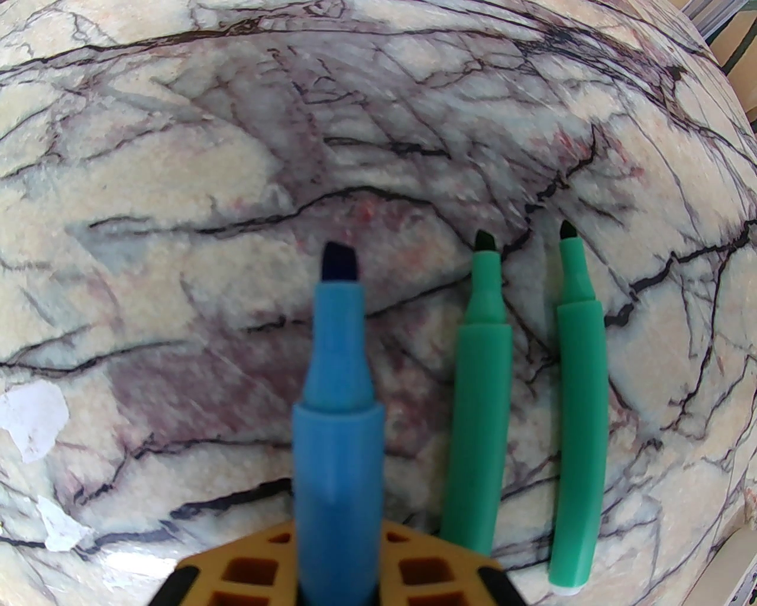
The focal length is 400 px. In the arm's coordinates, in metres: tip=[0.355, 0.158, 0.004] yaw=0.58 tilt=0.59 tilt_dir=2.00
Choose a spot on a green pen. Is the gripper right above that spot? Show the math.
Green pen: at (485, 337)
Going straight down, the gripper lands at: (350, 504)
Gap right in the image ≈ 0.033 m
Gap up in the image ≈ 0.042 m
Image right, in the arm's axes = (cos(yaw), sin(yaw)) = (cos(0.58), sin(0.58)) = (0.836, 0.548)
Image up, in the arm's axes = (-sin(yaw), cos(yaw)) = (-0.548, 0.836)
Move = gap right × image right + gap up × image up = 0.033 × (0.836, 0.548) + 0.042 × (-0.548, 0.836) = (0.005, 0.053) m
New position = tip + move = (0.355, 0.158) + (0.005, 0.053) = (0.360, 0.211) m
Distance to move = √(0.005² + 0.053²) = 0.053 m
Lined up (within 0.02 m)? 0.053 ≥ 0.02, so no
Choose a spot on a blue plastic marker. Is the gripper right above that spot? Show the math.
Blue plastic marker: at (337, 421)
Going straight down, the gripper lands at: (350, 504)
Gap right in the image ≈ -0.006 m
Gap up in the image ≈ 0.029 m
Image right, in the arm's axes = (cos(yaw), sin(yaw)) = (cos(0.58), sin(0.58)) = (0.836, 0.548)
Image up, in the arm's axes = (-sin(yaw), cos(yaw)) = (-0.548, 0.836)
Move = gap right × image right + gap up × image up = -0.006 × (0.836, 0.548) + 0.029 × (-0.548, 0.836) = (-0.021, 0.021) m
New position = tip + move = (0.355, 0.158) + (-0.021, 0.021) = (0.334, 0.179) m
Distance to move = √((-0.021)² + 0.021²) = 0.030 m
Lined up (within 0.02 m)? 0.030 ≥ 0.02, so no
